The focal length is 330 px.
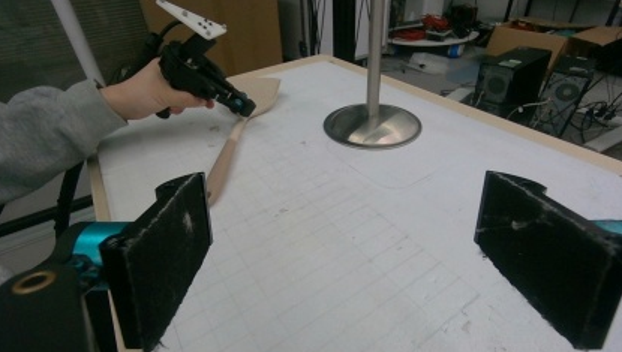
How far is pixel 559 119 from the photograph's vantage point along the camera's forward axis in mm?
1502

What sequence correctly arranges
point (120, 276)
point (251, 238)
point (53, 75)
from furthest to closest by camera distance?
1. point (53, 75)
2. point (251, 238)
3. point (120, 276)

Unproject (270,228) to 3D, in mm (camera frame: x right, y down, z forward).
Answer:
(-41, 54, 334)

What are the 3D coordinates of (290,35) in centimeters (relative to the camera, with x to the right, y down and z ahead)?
(-16.8, -112.7, 260.0)

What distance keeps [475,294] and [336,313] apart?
0.113m

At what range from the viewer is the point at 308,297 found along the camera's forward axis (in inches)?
10.49

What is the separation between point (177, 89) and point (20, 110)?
0.179 metres

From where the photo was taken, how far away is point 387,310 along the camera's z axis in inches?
9.96

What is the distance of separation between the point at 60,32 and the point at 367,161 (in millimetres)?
2864

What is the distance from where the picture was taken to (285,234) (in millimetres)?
326

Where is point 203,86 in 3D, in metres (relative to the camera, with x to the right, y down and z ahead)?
(-0.146, -0.122, 0.438)

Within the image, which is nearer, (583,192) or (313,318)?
(313,318)

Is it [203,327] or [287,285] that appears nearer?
[203,327]

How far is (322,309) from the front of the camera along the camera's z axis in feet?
0.842

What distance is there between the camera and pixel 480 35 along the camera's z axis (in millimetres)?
3076

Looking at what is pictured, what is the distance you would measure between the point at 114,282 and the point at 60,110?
45.5cm

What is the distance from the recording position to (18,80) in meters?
2.380

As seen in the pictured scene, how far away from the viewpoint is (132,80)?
0.442m

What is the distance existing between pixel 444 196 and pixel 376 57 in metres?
0.209

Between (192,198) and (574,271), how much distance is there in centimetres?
8.8

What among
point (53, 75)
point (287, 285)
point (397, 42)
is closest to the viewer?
point (287, 285)

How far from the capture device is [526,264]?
0.255ft

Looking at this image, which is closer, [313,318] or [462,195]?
[313,318]
